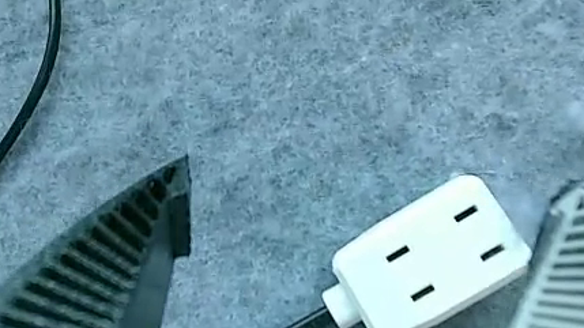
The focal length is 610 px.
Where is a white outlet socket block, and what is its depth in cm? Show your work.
Pixel: (432, 259)
Edges: (334, 318), (507, 215)
Apparent size = sqrt((507 - 334)^2 + (318 - 215)^2) = 201 px
True size ≈ 5.6 cm
Distance = focal length * true size / apparent size = 610 * 5.6 / 201 = 17.0 cm
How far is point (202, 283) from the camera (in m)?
0.194
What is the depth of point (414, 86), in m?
0.198
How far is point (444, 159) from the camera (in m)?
0.192
